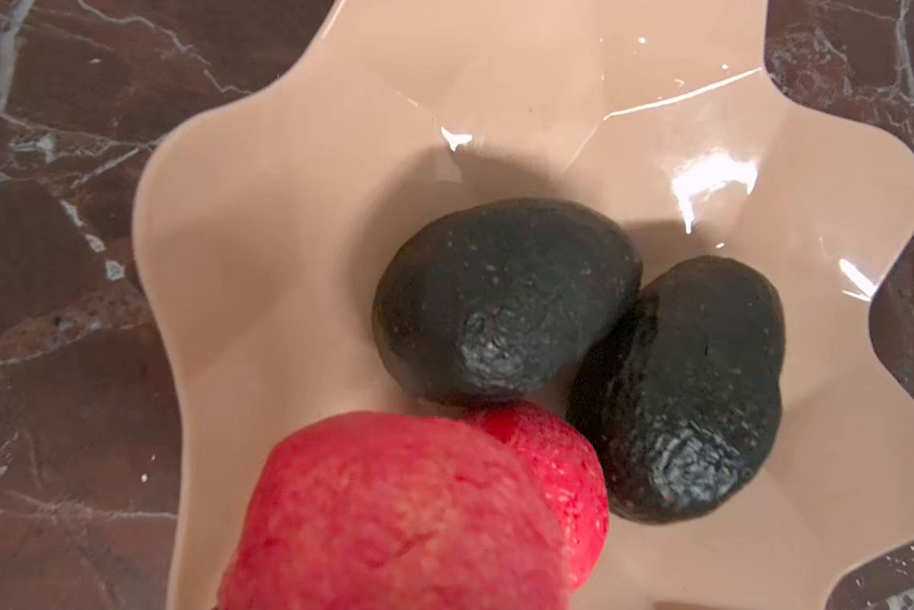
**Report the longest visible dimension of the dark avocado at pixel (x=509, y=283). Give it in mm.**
83 mm

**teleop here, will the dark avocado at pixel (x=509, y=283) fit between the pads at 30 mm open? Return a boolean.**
false

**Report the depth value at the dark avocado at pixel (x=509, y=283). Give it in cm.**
14.6 cm

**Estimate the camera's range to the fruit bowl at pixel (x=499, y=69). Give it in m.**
0.174 m

